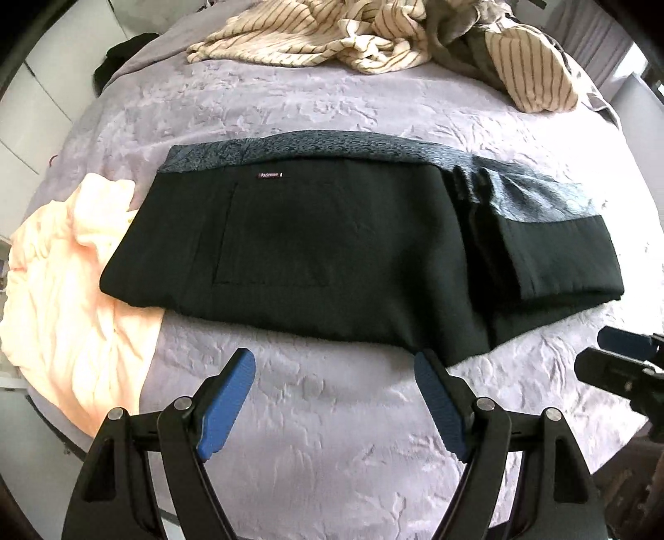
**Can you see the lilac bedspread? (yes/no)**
yes

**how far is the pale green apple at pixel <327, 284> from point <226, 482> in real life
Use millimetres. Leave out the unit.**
not found

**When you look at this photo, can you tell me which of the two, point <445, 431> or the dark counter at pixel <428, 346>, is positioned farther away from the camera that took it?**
not in view

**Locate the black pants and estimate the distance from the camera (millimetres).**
<324, 249>, 206 mm

